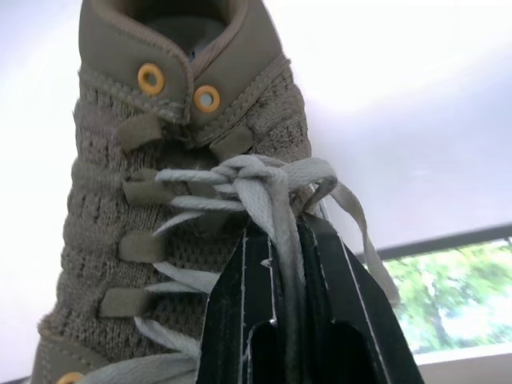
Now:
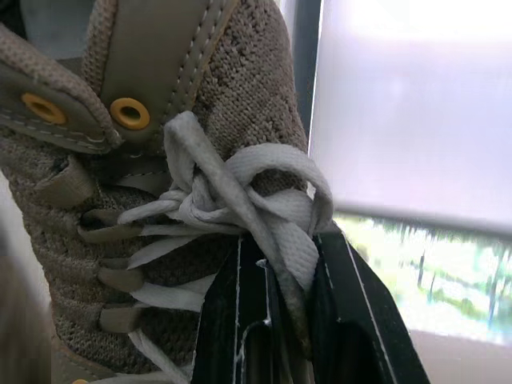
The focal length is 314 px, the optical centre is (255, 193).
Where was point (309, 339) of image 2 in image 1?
on the gripper
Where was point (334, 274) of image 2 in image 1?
on the gripper
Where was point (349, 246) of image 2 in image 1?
on the gripper
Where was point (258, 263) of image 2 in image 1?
on the gripper
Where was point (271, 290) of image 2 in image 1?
on the gripper
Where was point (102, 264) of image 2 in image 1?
moved
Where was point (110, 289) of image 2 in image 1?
on the gripper
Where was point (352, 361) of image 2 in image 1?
on the gripper
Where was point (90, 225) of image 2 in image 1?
on the gripper
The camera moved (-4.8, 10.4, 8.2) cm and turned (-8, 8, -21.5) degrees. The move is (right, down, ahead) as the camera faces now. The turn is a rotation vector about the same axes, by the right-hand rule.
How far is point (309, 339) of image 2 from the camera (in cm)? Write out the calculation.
Match in image 1: it moves with the camera, so can't triangulate
Depth by eye ≈ 7.2 cm
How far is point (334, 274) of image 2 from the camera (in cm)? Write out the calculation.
Match in image 1: it moves with the camera, so can't triangulate
Depth by eye ≈ 6.6 cm
